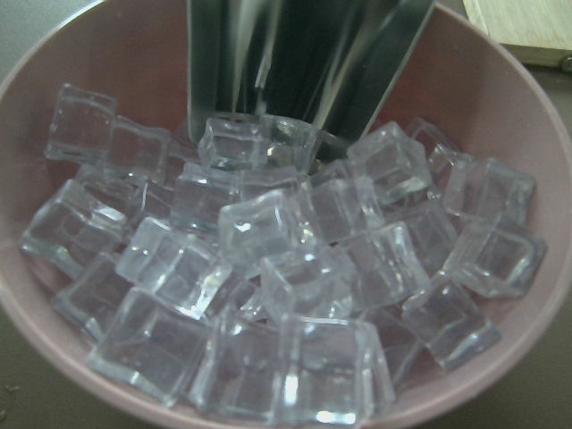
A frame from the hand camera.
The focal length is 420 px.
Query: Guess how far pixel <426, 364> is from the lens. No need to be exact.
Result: Its depth is about 5 in.
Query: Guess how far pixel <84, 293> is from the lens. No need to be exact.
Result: Its depth is about 6 in.
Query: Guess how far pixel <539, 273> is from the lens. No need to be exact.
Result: Its depth is about 6 in.
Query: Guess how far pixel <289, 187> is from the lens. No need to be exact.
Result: Its depth is about 6 in.
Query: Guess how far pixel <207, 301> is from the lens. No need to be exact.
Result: Its depth is about 5 in.
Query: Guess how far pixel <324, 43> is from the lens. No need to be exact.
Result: Its depth is about 7 in.
